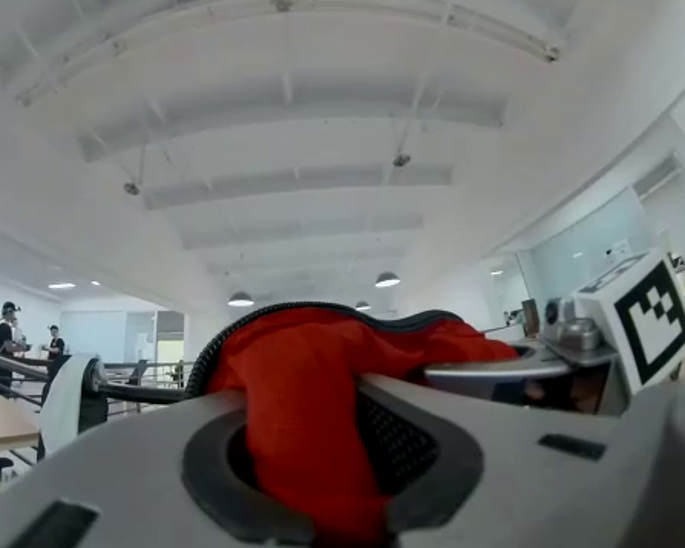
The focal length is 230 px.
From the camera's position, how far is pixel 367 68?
6.327 feet

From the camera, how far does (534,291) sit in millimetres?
4306

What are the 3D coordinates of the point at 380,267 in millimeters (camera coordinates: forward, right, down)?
(7111, 1185, -206)

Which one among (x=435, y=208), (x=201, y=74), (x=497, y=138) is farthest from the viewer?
(x=435, y=208)

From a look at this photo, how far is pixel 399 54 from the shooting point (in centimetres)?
178.3

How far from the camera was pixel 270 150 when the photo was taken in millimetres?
2937

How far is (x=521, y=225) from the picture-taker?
9.400ft

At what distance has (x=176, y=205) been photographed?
134.55 inches

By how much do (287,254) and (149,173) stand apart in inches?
143.79

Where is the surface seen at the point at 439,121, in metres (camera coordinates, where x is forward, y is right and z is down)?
(2.675, 1.360, -2.046)

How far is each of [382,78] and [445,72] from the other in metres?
0.75

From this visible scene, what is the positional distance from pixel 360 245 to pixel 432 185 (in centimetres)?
241.8

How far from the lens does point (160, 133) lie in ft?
6.66

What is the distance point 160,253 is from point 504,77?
258.01 inches

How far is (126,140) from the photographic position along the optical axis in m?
1.92

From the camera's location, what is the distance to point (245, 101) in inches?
81.70

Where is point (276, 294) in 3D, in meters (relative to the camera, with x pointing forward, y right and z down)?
(7.876, -2.299, 0.748)

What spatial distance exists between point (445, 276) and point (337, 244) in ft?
8.83

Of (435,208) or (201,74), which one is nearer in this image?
(201,74)

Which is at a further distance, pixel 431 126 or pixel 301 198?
pixel 301 198

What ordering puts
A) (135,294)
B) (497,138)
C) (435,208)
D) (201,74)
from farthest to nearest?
(435,208), (135,294), (497,138), (201,74)

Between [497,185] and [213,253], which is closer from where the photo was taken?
[497,185]

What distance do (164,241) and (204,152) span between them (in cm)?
257.4
